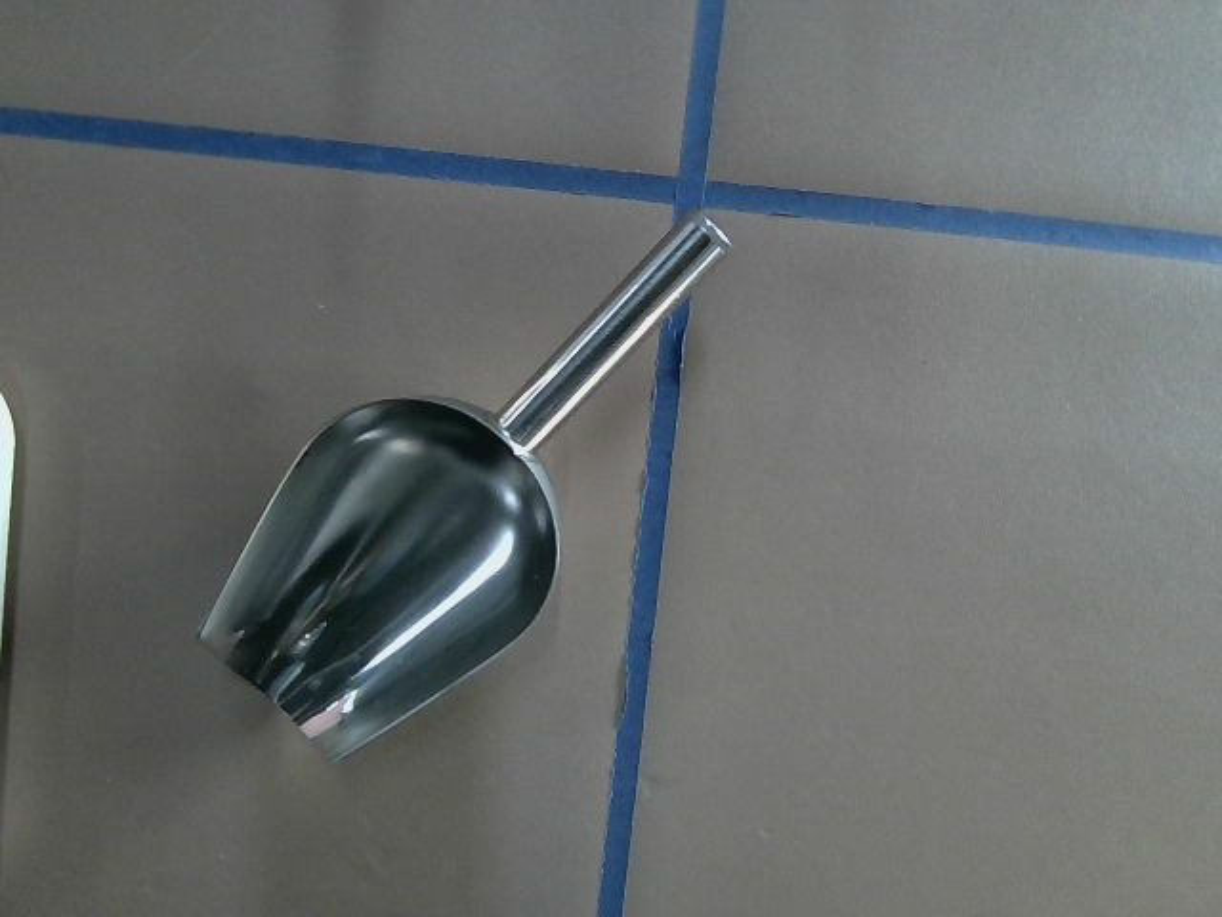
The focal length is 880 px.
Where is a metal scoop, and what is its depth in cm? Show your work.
Pixel: (401, 554)
Opposite edges: (263, 690), (721, 232)
Apparent span = sqrt((721 - 263)^2 + (690 - 232)^2) = 648 px
Actual span: about 23.4 cm
Distance = focal length * actual span / apparent span = 880 * 23.4 / 648 = 31.8 cm
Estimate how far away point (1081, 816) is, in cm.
35.1
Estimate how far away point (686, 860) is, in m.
0.351
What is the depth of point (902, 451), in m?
0.339
